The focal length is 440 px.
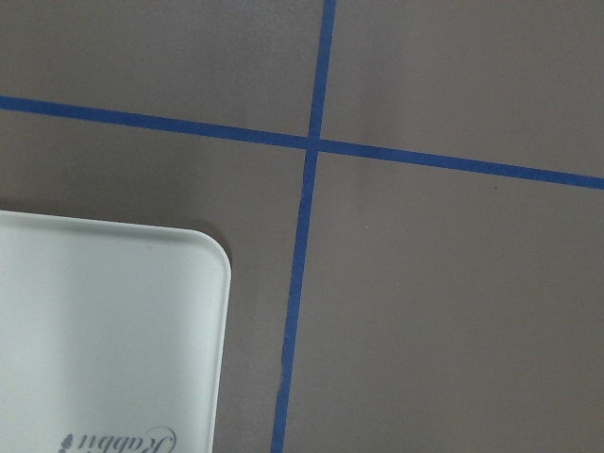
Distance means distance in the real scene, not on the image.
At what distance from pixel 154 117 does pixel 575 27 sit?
370mm

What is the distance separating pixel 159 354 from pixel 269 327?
8.9 cm

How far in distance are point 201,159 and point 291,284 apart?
0.124 m

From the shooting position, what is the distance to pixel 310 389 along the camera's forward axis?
36.3cm

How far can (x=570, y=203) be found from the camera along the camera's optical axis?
1.268 ft

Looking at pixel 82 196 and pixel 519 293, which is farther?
pixel 519 293

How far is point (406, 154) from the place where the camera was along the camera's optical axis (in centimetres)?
36.7

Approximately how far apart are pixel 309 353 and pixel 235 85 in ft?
0.744

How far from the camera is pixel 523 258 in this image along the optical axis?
38.3 centimetres

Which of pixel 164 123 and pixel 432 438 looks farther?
pixel 432 438

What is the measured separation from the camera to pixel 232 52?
0.347 meters

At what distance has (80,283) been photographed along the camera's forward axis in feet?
1.104

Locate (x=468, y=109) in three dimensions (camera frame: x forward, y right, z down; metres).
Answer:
(0.372, 0.142, -0.098)

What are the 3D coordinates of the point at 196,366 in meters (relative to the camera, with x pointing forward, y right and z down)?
(0.349, -0.085, 0.114)

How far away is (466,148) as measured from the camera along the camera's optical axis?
0.373 metres

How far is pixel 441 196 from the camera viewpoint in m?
0.372

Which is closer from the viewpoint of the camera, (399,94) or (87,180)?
(87,180)

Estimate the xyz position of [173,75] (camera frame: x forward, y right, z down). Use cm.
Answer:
(34.2, -10.1, -11.8)

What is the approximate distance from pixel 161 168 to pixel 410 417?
29.5 cm

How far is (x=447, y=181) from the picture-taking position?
0.372 m

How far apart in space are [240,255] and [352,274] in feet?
0.310
